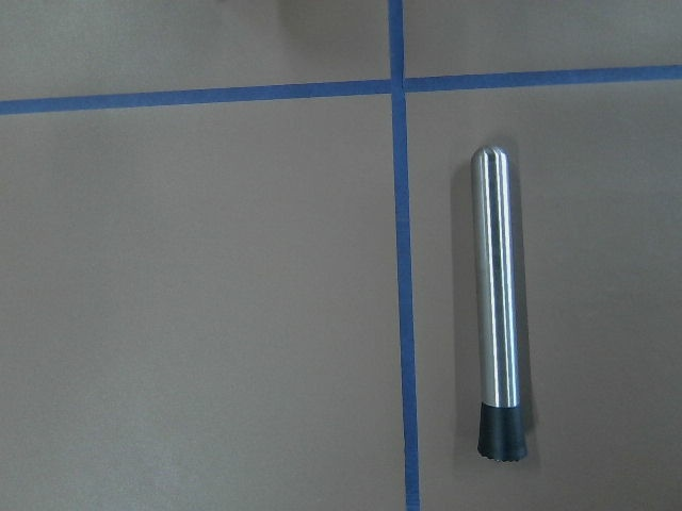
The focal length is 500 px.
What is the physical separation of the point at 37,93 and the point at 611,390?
1.508 feet

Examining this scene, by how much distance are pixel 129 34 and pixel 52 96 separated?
7.1 cm

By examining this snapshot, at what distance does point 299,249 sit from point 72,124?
187 mm

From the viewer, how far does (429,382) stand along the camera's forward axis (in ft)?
1.155

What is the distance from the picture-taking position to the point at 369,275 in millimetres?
351

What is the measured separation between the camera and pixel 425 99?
0.344m

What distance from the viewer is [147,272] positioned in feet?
1.174

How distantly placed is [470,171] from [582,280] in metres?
0.108

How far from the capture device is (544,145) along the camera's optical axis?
13.46 inches

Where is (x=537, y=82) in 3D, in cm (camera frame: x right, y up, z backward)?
(13.5, 12.1, -34.1)

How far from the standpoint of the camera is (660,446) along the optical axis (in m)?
0.346

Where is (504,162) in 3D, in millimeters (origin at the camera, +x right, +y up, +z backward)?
(109, 64, -332)

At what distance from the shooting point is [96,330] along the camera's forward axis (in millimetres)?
361

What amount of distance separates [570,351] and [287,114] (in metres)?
0.259

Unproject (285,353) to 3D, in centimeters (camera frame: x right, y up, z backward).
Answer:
(-4.1, -6.9, -35.6)

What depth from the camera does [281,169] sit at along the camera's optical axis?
351mm

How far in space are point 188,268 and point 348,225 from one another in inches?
4.72

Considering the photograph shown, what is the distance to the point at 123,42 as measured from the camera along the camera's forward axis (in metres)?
0.352
